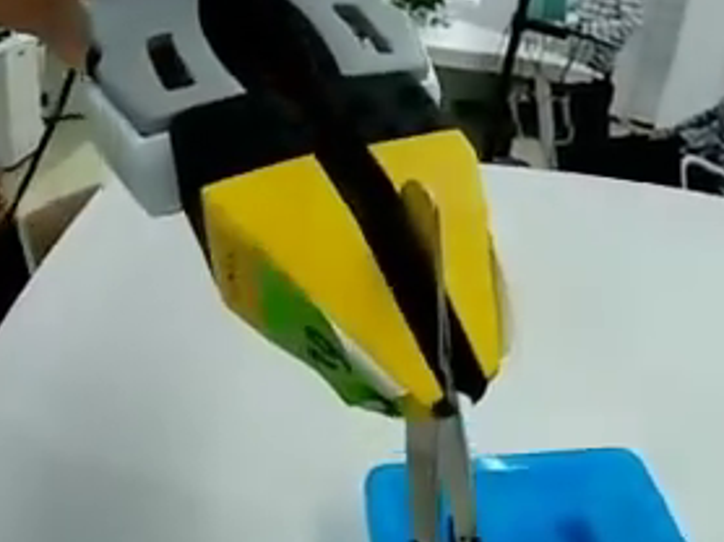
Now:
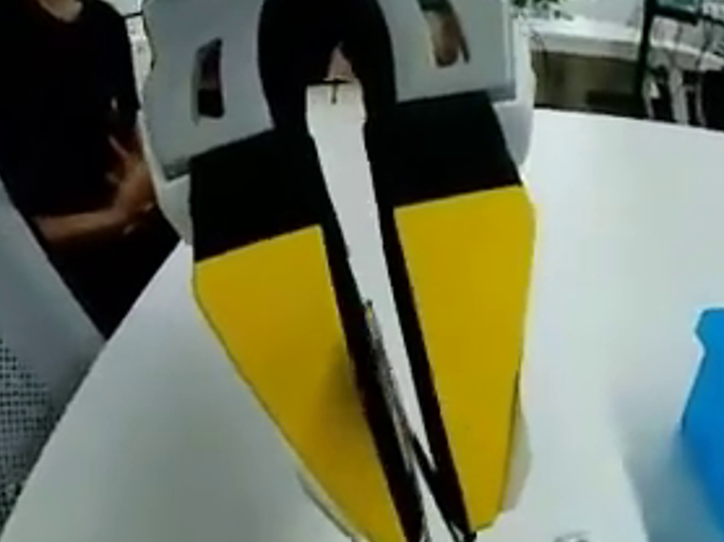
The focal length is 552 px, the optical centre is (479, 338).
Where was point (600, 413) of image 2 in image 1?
[303, 537]
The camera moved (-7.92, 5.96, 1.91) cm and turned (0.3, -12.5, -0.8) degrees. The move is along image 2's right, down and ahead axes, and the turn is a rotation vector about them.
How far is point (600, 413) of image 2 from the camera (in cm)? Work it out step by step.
In image 1: (303, 537)
Lens distortion: too large to triangulate
Depth by eye ≈ 22.1 cm
